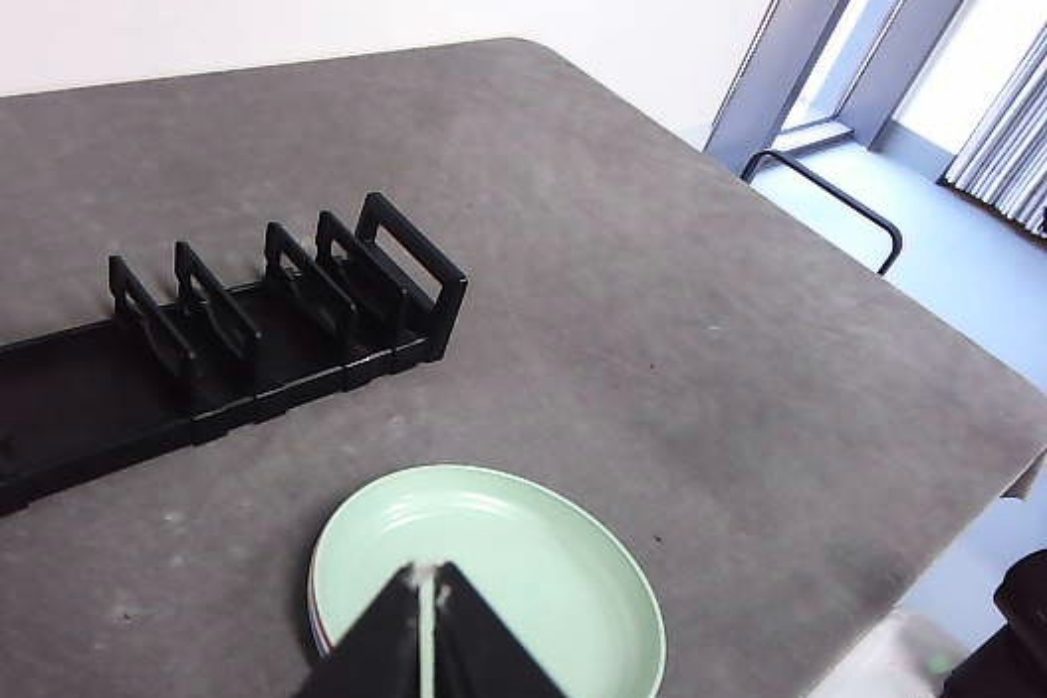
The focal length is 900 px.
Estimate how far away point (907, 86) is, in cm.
335.5
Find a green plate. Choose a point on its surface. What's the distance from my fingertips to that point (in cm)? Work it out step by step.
Where the fingertips would meet: at (435, 593), depth ≈ 12.3 cm
Green plate: at (542, 560), depth ≈ 57.4 cm
Forward = object depth - fingertip depth = 57.4 - 12.3 = 45.1 cm
Right of the fingertips ≈ 7.2 cm
Down from the fingertips ≈ 8.7 cm
Distance = √(forward² + right² + down²) = √(45.1² + 7.2² + 8.7²) = 46.5 cm
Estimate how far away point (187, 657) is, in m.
0.48
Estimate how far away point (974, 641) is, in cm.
65.5
